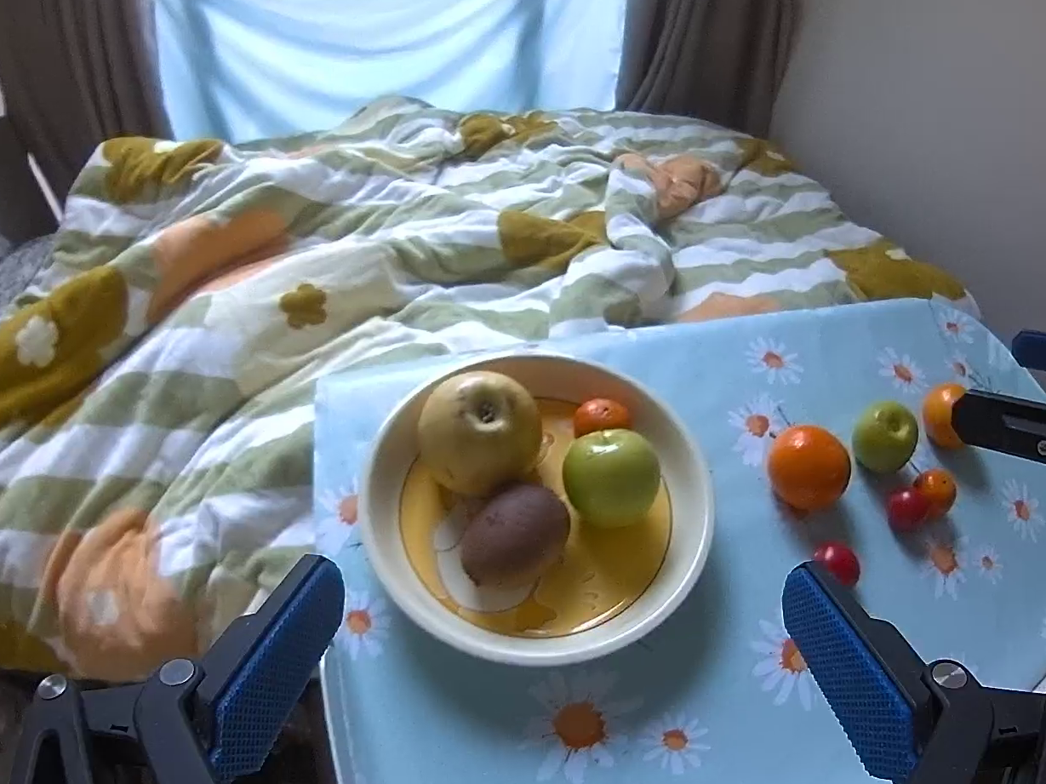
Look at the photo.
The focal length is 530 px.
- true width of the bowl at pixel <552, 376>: 19 cm
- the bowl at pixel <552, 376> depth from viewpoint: 35 cm
